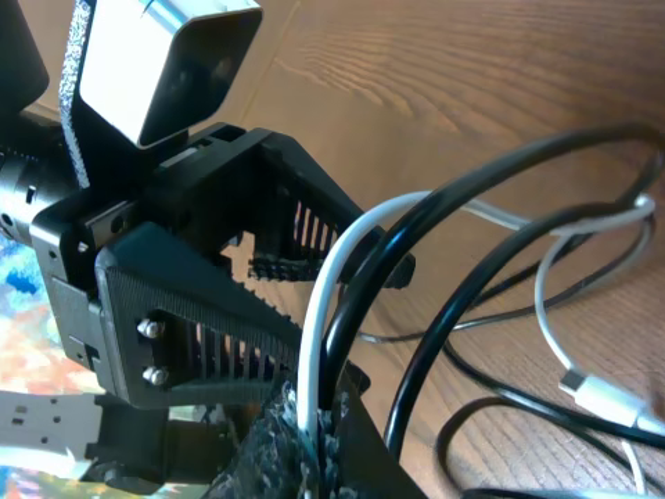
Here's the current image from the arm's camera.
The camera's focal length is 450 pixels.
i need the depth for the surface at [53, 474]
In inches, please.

14.7 in

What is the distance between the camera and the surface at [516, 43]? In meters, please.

0.367 m

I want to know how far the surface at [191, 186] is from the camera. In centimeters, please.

15.3 cm

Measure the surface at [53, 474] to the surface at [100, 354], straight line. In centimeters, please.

33.9 cm

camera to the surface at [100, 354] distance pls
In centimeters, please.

13.3 cm

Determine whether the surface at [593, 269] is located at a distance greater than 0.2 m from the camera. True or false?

true

